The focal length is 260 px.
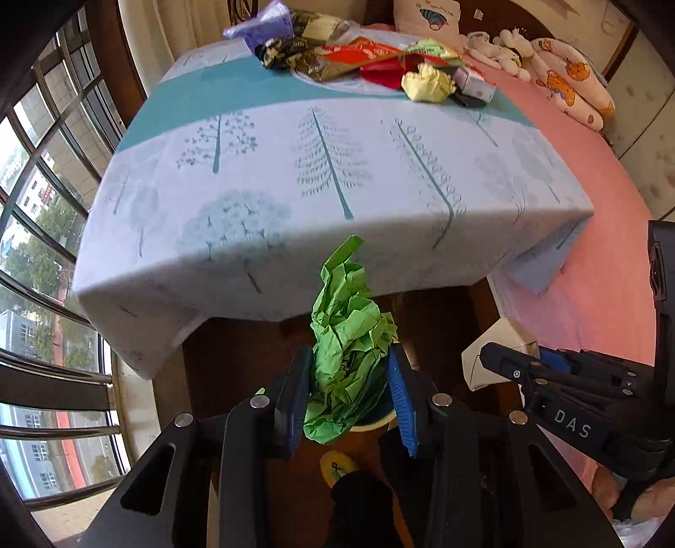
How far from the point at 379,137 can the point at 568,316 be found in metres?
0.522

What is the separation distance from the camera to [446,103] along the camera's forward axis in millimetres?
279

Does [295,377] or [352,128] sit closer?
[295,377]

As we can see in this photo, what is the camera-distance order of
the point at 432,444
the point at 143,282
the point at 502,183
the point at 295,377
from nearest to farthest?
the point at 432,444 → the point at 295,377 → the point at 143,282 → the point at 502,183

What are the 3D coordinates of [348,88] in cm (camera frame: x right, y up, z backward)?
(0.3, 25.9, -26.8)

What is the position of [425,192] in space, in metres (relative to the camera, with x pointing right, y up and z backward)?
(0.067, 0.079, -0.203)

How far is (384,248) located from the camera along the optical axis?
229 mm

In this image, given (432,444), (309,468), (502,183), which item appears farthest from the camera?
(309,468)

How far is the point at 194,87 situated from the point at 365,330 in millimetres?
437

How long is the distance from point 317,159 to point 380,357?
17.6cm

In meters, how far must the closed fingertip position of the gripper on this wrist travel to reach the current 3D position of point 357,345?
0.024

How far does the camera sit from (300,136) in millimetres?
219

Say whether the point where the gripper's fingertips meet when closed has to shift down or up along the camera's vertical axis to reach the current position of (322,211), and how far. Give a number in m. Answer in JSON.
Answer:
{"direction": "up", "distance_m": 0.090}

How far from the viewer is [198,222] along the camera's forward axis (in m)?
0.174

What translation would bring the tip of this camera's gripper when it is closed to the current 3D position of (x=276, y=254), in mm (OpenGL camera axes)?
(-51, 58, -58)

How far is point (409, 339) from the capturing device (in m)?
0.821

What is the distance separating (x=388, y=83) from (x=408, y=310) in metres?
0.703

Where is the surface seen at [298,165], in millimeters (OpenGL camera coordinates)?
(-41, 104, -203)

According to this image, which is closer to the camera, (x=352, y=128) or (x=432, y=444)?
(x=432, y=444)

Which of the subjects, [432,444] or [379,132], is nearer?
[432,444]

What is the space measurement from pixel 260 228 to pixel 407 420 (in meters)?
0.157

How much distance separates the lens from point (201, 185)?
189mm

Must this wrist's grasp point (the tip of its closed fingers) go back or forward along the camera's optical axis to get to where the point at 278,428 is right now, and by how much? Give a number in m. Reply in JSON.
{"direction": "back", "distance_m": 0.063}

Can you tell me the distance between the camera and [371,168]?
20.8 centimetres

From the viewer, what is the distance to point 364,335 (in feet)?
0.364

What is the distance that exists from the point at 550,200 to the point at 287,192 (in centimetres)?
29.8

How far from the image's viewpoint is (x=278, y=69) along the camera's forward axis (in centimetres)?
28.4
